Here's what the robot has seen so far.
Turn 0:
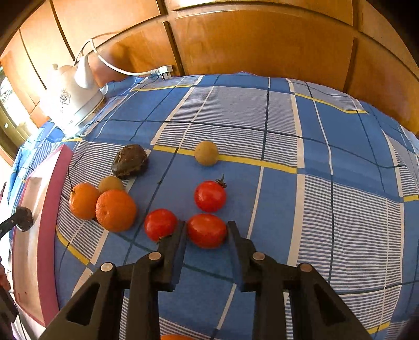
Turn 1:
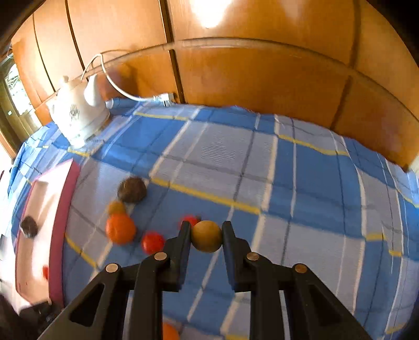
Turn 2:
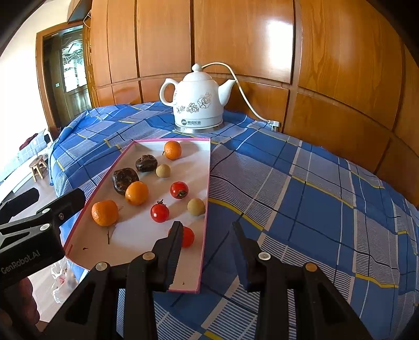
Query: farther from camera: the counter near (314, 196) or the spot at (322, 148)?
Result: The spot at (322, 148)
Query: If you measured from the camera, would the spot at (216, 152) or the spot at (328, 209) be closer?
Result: The spot at (328, 209)
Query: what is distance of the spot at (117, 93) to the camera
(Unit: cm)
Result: 86.3 centimetres
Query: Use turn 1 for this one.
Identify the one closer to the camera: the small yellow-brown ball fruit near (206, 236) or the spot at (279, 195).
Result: The small yellow-brown ball fruit near (206, 236)
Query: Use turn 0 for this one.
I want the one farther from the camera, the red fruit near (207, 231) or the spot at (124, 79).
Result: The spot at (124, 79)
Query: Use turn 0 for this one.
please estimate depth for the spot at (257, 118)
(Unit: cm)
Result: 18.4 centimetres
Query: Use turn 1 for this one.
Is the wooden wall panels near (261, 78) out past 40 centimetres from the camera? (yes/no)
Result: No
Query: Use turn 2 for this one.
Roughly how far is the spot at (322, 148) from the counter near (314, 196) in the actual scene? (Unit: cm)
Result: 25.6 centimetres
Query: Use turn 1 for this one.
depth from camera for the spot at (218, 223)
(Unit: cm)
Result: 18.9 centimetres
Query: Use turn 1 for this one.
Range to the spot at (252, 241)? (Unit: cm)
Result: 17.2 centimetres
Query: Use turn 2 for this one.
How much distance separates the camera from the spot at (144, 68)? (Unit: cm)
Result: 63.1 centimetres
